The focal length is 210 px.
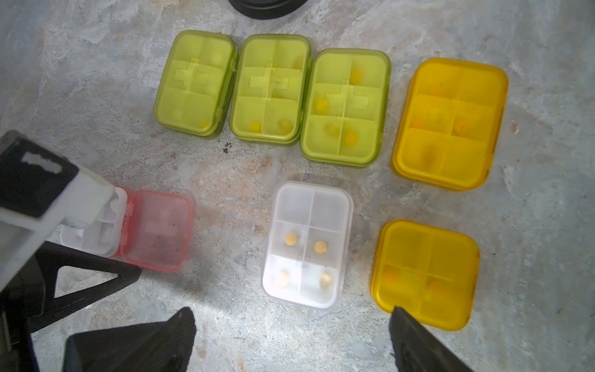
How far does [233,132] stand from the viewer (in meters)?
0.204

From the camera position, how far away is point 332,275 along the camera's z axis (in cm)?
17.3

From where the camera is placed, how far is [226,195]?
217mm

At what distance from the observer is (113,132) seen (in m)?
0.246

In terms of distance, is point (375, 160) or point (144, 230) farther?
point (144, 230)

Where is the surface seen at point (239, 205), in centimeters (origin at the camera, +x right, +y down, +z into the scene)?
(-5.0, 0.8, 21.4)

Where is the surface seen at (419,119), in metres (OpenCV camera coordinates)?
(0.111, -0.062, 0.176)

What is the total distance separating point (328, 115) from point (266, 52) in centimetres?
8.6

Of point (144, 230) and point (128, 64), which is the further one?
point (128, 64)

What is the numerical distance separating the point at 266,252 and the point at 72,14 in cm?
39.2

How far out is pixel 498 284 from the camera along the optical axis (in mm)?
174

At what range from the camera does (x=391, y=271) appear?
169 millimetres

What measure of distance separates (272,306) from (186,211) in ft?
0.416

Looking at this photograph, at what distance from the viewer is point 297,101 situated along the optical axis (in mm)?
194

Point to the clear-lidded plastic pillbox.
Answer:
(307, 245)

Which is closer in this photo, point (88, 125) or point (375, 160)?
point (375, 160)

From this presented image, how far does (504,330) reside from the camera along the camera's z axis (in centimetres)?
16.9

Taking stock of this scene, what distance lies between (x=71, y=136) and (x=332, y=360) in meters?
0.374

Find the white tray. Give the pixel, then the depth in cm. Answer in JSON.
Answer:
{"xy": [106, 235], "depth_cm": 22.5}
